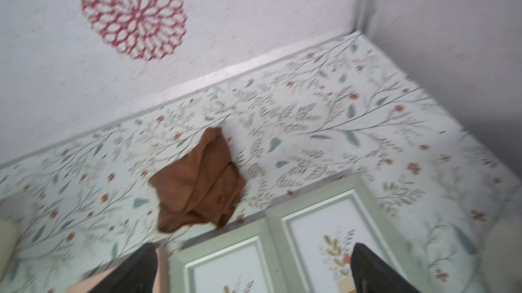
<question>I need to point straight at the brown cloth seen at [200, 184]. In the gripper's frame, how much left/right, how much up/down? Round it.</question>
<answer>left by 8 centimeters; down by 10 centimeters</answer>
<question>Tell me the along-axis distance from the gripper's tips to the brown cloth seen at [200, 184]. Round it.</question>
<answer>18 centimeters</answer>
